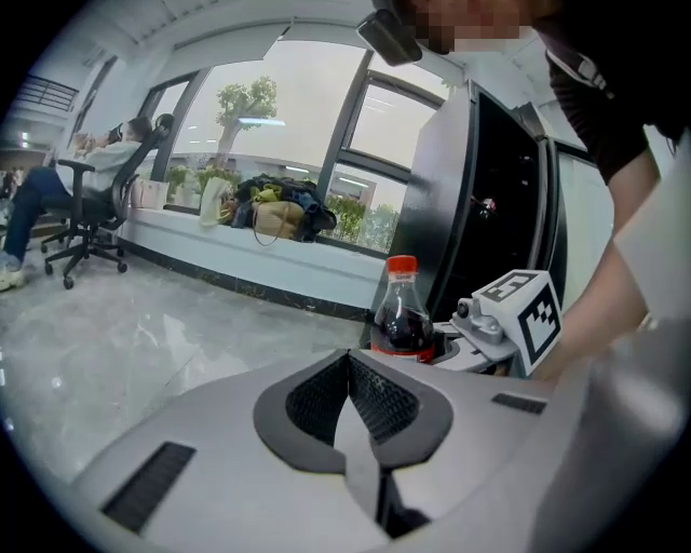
Can you tell me which is farther away, pixel column 269, row 224 or pixel column 294, row 154? Use a full sentence.
Answer: Seen from the camera, of pixel column 269, row 224 and pixel column 294, row 154 the further one is pixel column 294, row 154.
Identify whichever of pixel column 475, row 146 and pixel column 370, row 313 lies farther from the camera. Use a full sentence.
Answer: Of pixel column 475, row 146 and pixel column 370, row 313, the more remote from the camera is pixel column 370, row 313.
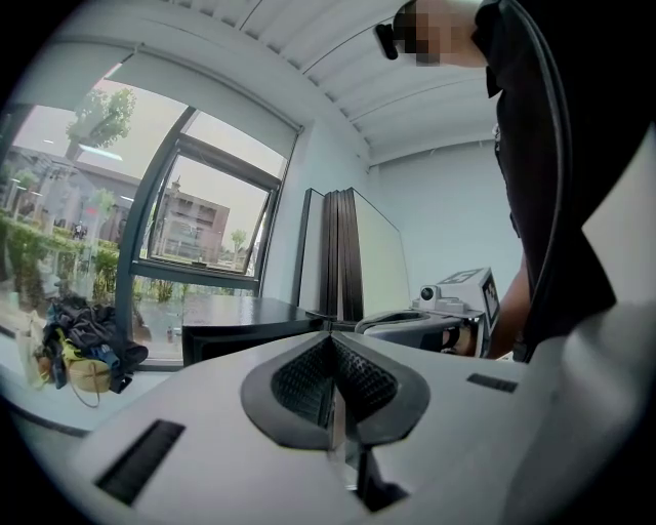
Can you tell me which is farther away, pixel column 433, row 191 or pixel column 467, row 234? Use a full sentence.
Answer: Seen from the camera, of pixel column 433, row 191 and pixel column 467, row 234 the further one is pixel column 433, row 191.
Identify whichever of pixel column 440, row 239 and pixel column 217, row 212 lies farther from the camera. Use a full sentence.
Answer: Of pixel column 440, row 239 and pixel column 217, row 212, the more remote from the camera is pixel column 440, row 239.
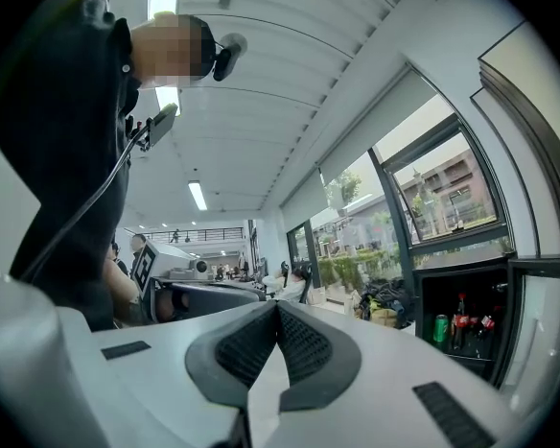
Can you tell me which is farther away, pixel column 387, row 324 or pixel column 316, row 180? Use a full sentence.
Answer: Seen from the camera, of pixel column 387, row 324 and pixel column 316, row 180 the further one is pixel column 316, row 180.
Identify whichever of pixel column 180, row 238 and pixel column 255, row 146 lies farther from the camera. Use a full sentence.
Answer: Of pixel column 180, row 238 and pixel column 255, row 146, the more remote from the camera is pixel column 180, row 238.
